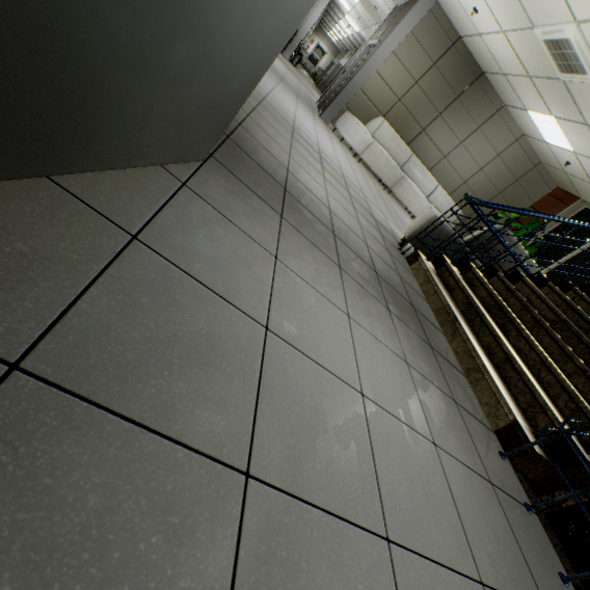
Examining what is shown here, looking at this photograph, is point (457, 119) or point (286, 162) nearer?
point (286, 162)

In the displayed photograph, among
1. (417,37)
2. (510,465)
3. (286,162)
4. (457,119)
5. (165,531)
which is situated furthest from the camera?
(457,119)

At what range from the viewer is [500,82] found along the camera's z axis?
7.86 m

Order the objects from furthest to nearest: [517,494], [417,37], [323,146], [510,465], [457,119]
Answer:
[457,119] > [417,37] > [323,146] > [510,465] > [517,494]

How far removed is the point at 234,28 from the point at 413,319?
2.26 metres

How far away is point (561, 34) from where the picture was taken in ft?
16.0

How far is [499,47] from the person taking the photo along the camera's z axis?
673 centimetres

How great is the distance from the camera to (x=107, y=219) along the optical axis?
0.92m

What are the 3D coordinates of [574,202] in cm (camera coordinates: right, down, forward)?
(733, -243, 903)

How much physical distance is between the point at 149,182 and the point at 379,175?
27.9 ft

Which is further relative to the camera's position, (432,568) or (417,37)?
(417,37)

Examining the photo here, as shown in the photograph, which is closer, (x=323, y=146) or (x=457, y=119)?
(x=323, y=146)

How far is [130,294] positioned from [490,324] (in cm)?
324

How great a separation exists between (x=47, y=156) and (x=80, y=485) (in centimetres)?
72

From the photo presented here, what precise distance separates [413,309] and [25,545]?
9.34ft

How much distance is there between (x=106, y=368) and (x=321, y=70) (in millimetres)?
39449

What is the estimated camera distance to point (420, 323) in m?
2.74

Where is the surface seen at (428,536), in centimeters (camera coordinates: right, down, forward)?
(43, 78, 107)

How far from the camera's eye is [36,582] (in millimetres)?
413

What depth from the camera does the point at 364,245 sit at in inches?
120

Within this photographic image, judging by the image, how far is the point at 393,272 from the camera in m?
3.23

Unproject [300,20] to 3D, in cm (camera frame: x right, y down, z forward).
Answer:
(2, -102, 126)

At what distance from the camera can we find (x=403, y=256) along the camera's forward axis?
4338mm
